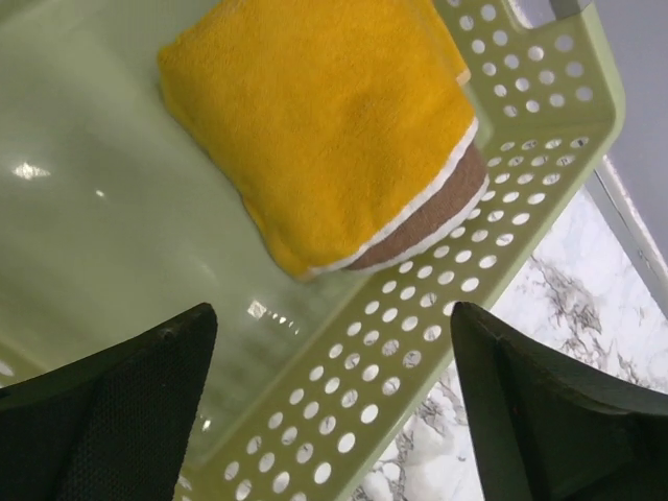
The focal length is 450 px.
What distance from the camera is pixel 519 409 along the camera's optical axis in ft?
0.30

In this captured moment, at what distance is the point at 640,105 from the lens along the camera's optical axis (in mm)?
309

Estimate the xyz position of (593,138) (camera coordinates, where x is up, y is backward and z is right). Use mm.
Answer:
(59, -229, 135)

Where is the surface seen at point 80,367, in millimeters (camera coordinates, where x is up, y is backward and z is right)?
(-24, -93, -51)

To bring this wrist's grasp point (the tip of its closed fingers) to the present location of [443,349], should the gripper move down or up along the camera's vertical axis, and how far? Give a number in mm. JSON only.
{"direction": "down", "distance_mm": 22}

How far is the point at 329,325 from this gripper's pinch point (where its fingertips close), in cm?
10.4

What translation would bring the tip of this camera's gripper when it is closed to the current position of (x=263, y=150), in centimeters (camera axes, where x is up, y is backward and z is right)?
(6.1, -3.6, -2.8)

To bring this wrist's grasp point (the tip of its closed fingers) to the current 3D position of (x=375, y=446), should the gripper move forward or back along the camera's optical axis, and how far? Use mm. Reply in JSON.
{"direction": "forward", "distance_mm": 28}

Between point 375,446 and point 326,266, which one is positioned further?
point 326,266

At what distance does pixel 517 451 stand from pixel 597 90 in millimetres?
207

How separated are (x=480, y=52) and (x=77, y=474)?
0.869 ft

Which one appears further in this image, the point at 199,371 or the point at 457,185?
the point at 457,185

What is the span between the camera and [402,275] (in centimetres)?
24.1

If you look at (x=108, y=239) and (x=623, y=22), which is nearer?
(x=108, y=239)

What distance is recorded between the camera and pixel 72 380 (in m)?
0.09

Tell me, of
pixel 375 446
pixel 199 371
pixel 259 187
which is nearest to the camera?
pixel 199 371

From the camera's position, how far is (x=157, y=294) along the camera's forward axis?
0.684 ft

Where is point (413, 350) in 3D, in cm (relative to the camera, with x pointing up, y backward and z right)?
(-4.4, -20.0, 3.6)

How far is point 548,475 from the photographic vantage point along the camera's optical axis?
7.7cm

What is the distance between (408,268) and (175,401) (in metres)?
0.15

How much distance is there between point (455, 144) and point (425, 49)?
0.143 ft

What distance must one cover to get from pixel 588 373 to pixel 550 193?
0.15m

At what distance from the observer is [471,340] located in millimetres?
127

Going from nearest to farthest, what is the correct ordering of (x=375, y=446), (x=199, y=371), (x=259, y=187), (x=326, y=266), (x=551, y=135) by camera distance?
(x=199, y=371) < (x=375, y=446) < (x=259, y=187) < (x=326, y=266) < (x=551, y=135)

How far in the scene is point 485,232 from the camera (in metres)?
0.23

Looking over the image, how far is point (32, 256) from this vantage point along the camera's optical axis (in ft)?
0.61

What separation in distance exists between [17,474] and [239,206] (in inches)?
6.58
